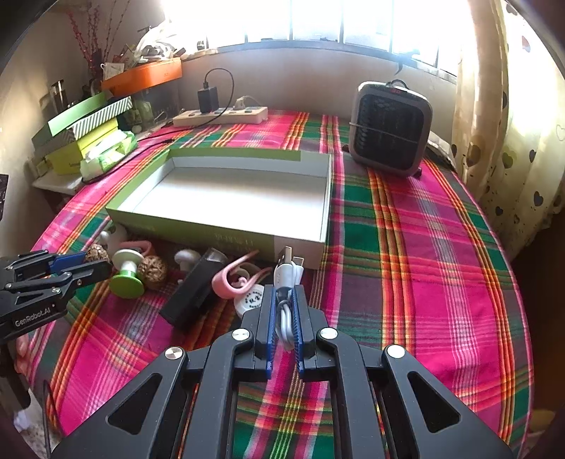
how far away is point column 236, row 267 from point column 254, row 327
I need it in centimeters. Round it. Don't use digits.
Eight centimetres.
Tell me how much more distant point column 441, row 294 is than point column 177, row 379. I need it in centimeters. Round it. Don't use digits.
Ten centimetres.
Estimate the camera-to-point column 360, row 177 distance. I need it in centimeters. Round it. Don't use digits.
Twenty-eight centimetres.
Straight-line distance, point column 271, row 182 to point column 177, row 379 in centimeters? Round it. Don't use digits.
Twenty-four centimetres.
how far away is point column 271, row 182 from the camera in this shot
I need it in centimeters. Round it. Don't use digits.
Twenty-seven centimetres.
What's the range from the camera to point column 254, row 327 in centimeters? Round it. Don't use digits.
Eight centimetres.
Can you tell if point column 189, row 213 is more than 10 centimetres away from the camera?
Yes.
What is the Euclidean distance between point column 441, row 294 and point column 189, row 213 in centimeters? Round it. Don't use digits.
Twenty-eight centimetres.
